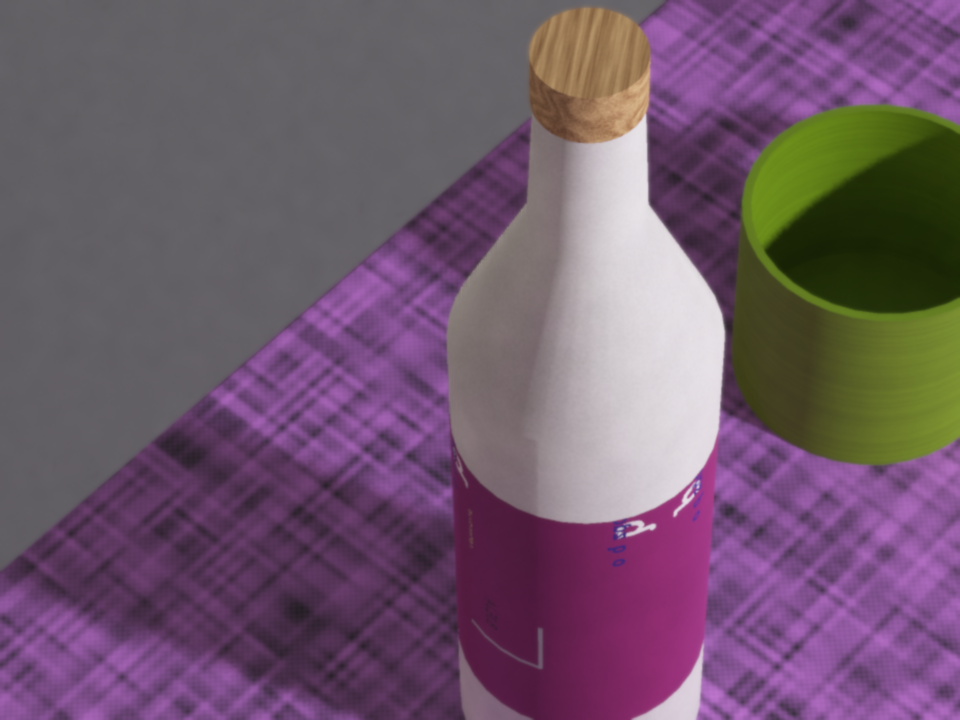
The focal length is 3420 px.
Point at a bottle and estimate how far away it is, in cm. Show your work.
Location: (584, 414)
Opposite edges: (448, 363), (722, 363)
Size in pixels = 722 - 448 = 274 px
Physical size ~ 7.4 cm
Distance = focal length * physical size / size in pixels = 3420 * 7.4 / 274 = 92.4 cm
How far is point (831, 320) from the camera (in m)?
1.076
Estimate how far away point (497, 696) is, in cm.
103.3
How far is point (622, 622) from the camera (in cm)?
98.3
